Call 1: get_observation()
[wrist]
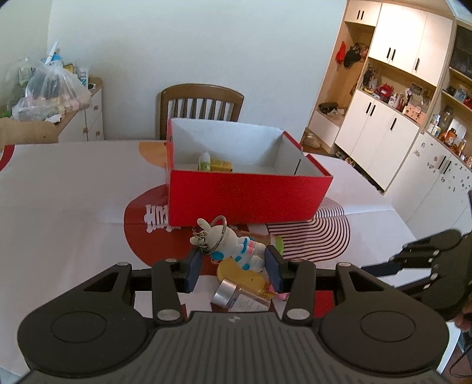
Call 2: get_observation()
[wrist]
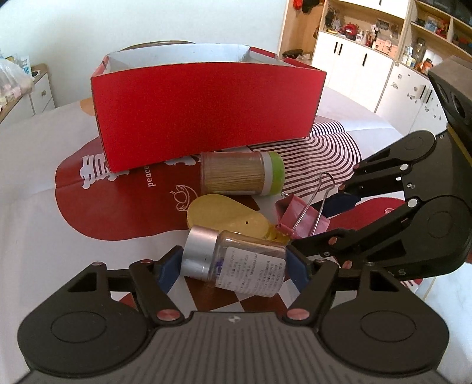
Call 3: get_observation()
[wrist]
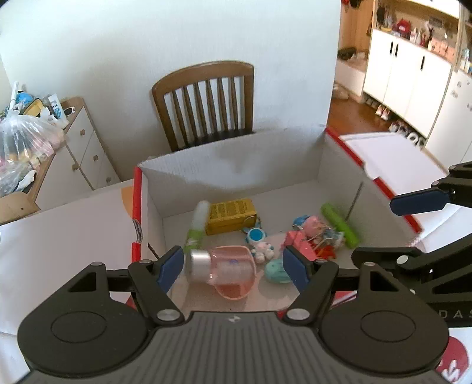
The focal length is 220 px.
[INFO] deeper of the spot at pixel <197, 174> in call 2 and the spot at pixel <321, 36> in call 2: The spot at pixel <321, 36> in call 2.
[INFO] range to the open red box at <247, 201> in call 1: 34 centimeters.
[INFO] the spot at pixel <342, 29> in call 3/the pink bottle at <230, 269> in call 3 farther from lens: The spot at pixel <342, 29> in call 3.
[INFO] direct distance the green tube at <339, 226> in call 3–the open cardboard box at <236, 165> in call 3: 17 centimeters.
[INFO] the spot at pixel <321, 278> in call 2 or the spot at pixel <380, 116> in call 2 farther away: The spot at pixel <380, 116> in call 2.
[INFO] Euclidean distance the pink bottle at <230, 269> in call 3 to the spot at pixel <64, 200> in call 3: 57 centimeters.
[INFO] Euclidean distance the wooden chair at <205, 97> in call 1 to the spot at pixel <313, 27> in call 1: 77 centimeters.
